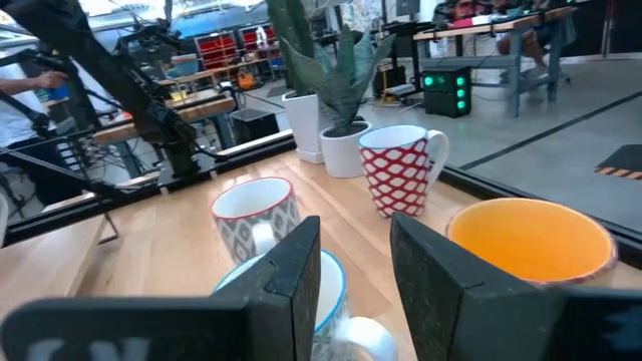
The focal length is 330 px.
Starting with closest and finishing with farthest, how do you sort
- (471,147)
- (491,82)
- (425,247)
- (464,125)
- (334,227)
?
(425,247), (334,227), (471,147), (464,125), (491,82)

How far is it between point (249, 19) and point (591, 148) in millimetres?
4034

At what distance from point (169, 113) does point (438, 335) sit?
0.69 m

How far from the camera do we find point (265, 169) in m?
0.70

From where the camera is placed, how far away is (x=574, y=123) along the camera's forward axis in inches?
102.00

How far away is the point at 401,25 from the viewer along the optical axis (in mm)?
3676

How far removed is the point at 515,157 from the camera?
228.2cm

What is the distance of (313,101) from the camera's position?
1.949 ft

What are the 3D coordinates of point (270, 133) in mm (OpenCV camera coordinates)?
(-401, -376, 2689)

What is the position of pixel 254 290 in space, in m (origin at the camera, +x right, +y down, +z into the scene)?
(-0.012, 0.021, 0.061)

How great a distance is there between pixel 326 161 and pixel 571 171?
2043 millimetres

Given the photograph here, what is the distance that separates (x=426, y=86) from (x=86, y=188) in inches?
140.49

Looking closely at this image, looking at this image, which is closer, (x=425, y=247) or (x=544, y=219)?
(x=425, y=247)

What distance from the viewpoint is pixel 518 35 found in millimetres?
2722

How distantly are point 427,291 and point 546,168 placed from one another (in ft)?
8.01

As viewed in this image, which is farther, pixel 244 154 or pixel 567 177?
pixel 567 177

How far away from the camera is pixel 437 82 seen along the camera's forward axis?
348.3cm

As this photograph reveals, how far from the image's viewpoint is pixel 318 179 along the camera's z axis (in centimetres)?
58.7

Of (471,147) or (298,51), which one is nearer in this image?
(298,51)

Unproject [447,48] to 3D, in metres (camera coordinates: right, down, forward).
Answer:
(1.465, -1.494, 3.713)

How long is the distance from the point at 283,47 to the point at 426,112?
11.198 ft

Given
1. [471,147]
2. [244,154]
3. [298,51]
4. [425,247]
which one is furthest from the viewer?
[471,147]

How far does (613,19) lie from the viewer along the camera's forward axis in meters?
3.65
